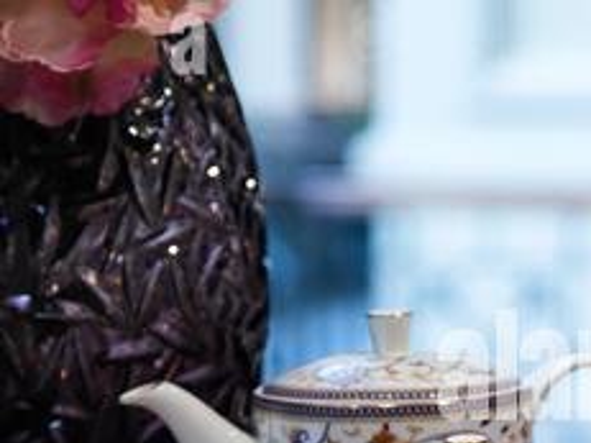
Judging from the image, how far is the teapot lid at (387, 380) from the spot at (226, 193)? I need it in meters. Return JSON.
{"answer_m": 0.14}
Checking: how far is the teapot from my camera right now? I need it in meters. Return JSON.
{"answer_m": 1.57}
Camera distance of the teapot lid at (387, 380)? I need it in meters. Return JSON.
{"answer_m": 1.58}
